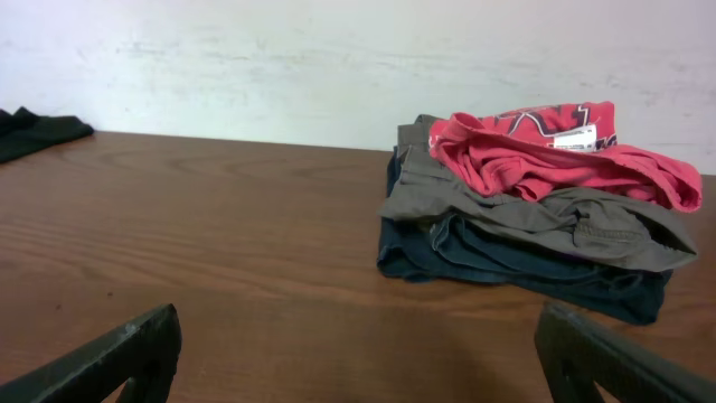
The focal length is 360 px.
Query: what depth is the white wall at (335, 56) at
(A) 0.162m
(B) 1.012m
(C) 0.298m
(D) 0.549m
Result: (D) 0.549m
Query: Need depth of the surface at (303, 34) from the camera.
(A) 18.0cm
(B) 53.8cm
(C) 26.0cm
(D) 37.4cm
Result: (B) 53.8cm
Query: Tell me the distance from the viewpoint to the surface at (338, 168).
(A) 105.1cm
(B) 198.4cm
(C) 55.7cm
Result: (C) 55.7cm
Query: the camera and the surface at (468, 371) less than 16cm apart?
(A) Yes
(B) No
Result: (B) No
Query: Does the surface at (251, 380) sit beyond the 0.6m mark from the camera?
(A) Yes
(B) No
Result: (B) No
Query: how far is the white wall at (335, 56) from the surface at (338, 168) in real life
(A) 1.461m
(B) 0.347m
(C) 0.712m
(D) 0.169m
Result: (D) 0.169m
